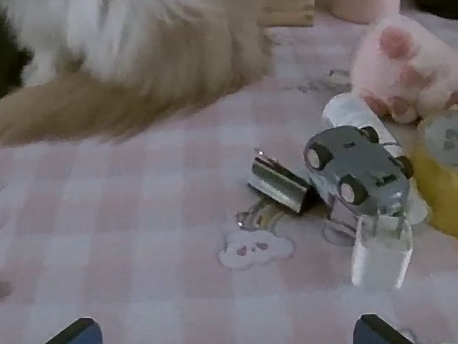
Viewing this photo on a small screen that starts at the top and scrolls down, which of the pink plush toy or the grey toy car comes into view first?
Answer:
The pink plush toy.
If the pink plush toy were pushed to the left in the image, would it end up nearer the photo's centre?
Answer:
Yes.
